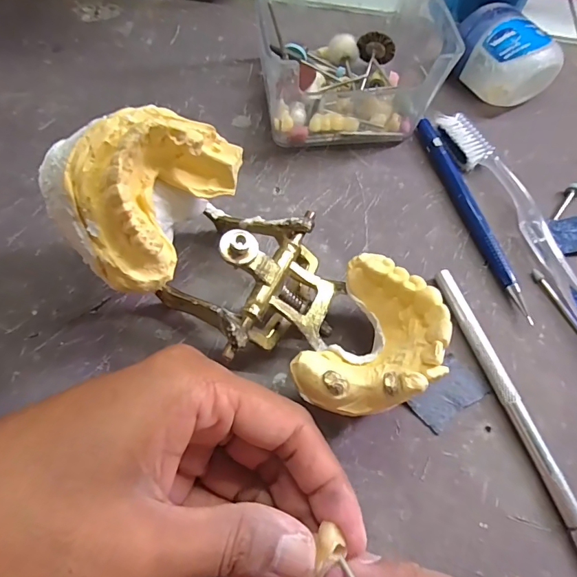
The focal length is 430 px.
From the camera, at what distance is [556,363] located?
20.2 cm

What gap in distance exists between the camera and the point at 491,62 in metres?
0.25

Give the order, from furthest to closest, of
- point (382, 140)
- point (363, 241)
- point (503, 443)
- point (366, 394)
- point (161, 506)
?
1. point (382, 140)
2. point (363, 241)
3. point (503, 443)
4. point (366, 394)
5. point (161, 506)

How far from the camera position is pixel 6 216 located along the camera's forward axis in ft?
0.71

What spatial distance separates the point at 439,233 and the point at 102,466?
0.19 meters

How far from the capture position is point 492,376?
0.19 m

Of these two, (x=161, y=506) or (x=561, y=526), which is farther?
(x=561, y=526)

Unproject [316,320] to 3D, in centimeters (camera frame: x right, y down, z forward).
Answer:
(1.2, 1.4, 18.2)

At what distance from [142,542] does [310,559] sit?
0.05 m

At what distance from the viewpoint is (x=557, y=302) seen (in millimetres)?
215

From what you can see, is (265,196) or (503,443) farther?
(265,196)

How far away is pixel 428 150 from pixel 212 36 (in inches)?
6.57

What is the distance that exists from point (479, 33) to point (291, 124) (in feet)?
0.43

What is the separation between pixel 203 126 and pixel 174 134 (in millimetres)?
21

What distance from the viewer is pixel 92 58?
0.890 ft

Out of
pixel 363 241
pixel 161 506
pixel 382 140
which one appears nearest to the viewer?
pixel 161 506

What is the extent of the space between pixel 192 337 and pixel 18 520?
4.04 inches

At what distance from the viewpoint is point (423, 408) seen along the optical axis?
0.19 m

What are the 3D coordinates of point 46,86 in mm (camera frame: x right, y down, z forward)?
(-151, -126, 260)

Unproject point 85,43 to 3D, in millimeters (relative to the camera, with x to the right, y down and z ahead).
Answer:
(-135, -164, 278)

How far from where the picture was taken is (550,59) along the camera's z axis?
0.25 meters

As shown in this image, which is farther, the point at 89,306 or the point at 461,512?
the point at 89,306

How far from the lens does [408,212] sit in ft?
0.77
